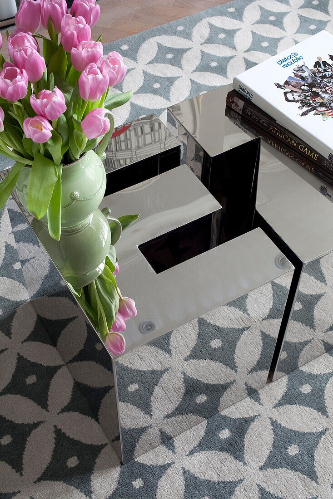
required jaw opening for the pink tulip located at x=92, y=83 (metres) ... 0.04
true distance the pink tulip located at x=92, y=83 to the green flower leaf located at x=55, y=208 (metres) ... 0.21
